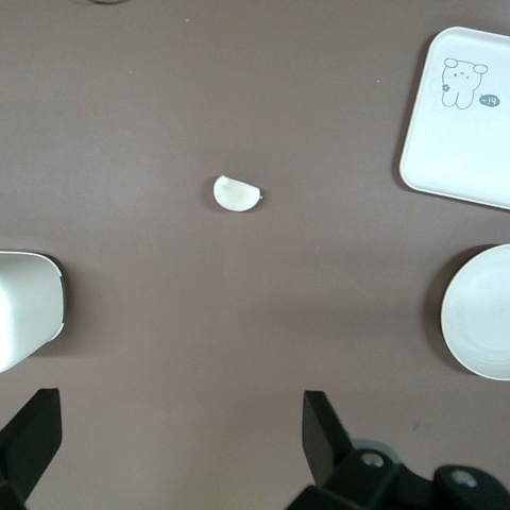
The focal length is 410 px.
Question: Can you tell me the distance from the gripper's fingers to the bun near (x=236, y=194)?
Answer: Approximately 0.424 m.

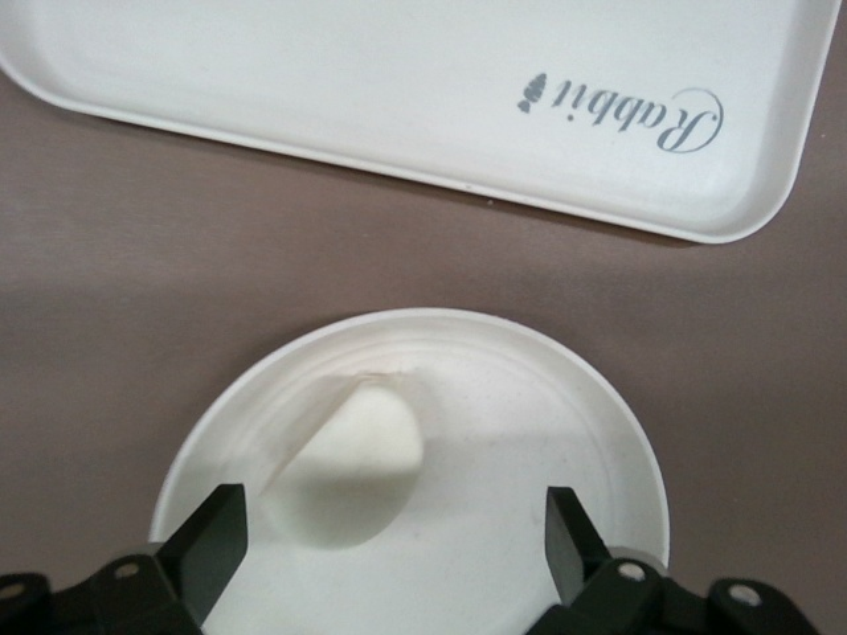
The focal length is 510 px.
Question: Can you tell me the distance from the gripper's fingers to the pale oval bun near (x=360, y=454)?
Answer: Approximately 0.031 m.

